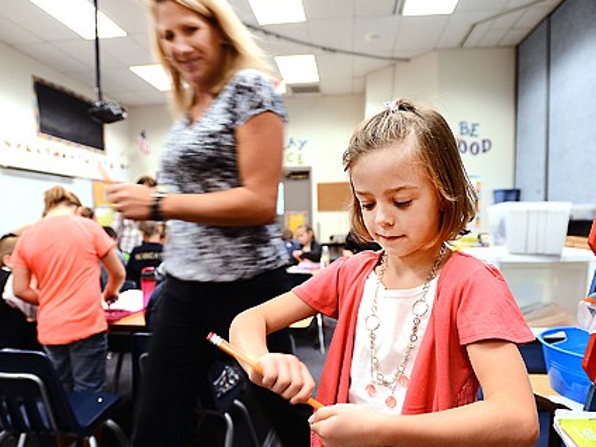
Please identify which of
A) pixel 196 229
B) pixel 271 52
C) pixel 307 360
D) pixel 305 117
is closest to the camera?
pixel 196 229

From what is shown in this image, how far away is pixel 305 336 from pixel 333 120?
505 centimetres

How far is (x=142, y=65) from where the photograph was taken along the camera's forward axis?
592 cm

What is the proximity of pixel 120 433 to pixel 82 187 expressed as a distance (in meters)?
5.60

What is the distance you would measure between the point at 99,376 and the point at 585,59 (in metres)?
4.82

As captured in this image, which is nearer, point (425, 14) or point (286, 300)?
point (286, 300)

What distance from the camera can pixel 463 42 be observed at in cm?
555

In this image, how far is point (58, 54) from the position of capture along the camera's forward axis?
17.6 feet

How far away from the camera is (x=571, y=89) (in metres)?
4.29

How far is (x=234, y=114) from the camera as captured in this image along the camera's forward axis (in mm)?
978

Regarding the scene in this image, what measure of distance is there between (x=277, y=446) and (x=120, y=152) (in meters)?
7.07

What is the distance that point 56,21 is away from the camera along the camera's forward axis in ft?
14.7

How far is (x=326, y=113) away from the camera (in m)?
8.04

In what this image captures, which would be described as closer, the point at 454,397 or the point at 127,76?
the point at 454,397

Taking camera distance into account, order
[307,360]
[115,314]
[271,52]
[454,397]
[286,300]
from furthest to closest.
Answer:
[271,52] > [307,360] > [115,314] > [286,300] > [454,397]

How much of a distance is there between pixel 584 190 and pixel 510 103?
211 centimetres

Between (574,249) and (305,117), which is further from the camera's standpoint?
(305,117)

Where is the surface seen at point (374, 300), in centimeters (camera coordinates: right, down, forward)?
(14, 14, 77)

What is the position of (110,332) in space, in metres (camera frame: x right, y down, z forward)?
(-1.07, 0.62, 2.18)

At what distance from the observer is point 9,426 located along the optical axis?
1.59 metres

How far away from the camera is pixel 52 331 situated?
6.22 ft

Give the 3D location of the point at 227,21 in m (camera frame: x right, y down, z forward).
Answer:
(-0.18, -0.50, 0.99)

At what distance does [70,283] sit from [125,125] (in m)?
6.95
